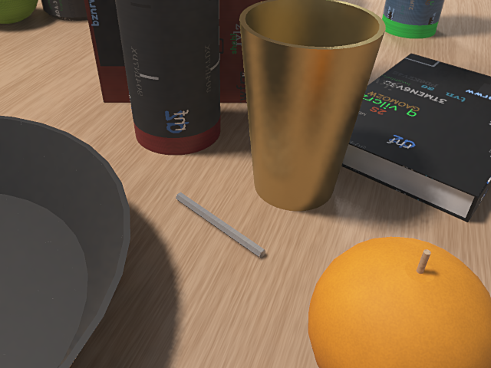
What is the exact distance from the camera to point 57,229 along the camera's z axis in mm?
273

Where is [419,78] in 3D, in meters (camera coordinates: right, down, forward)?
(0.147, -0.089, 0.398)

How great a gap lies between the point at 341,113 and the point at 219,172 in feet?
0.352

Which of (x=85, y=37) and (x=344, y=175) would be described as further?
(x=85, y=37)

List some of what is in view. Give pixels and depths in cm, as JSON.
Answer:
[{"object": "book", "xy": [426, 134], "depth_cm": 33.0}]

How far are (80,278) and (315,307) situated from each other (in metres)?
0.129

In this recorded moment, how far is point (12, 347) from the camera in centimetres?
21.4

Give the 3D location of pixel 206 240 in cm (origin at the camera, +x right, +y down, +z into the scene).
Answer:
(-2.3, 3.3, 27.5)

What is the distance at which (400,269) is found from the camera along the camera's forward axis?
0.172 m

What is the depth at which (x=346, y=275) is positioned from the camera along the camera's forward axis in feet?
0.588

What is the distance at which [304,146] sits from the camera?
25.9 centimetres

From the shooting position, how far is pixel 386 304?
0.164 meters

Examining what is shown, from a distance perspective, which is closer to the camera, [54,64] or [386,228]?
[386,228]

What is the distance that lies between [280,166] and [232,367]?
0.374 feet

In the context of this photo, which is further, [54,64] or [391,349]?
[54,64]

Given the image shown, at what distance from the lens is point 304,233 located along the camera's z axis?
281 millimetres

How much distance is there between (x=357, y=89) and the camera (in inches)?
9.58

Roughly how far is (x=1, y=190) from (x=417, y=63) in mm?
351
